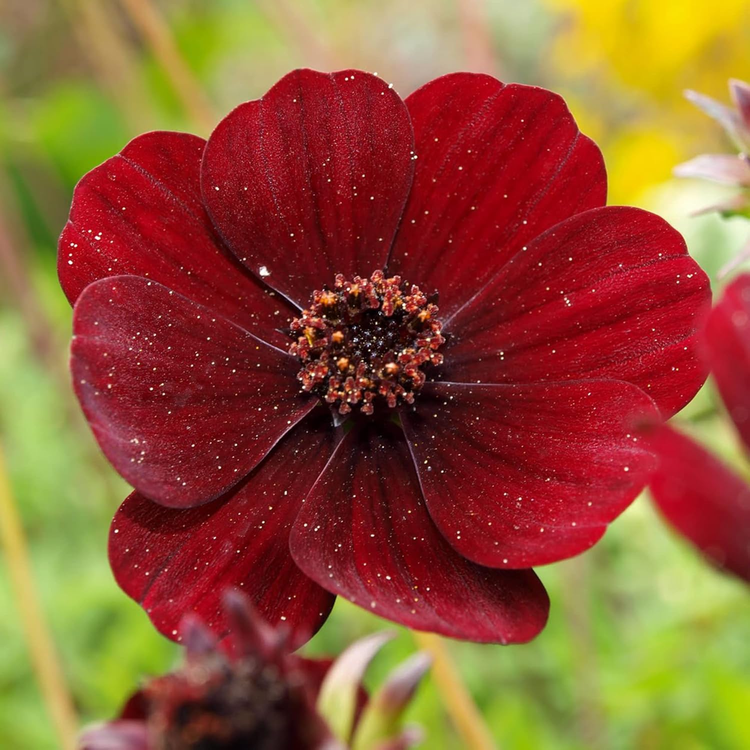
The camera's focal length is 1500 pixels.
What's the dark flower center disc seen at (367, 343)'s width? 1.0 cm
What's the dark red flower seen at (365, 358)'s width? 4.1 cm
Please tell me how long the velvety petal seen at (589, 310) is. 1.7 cm
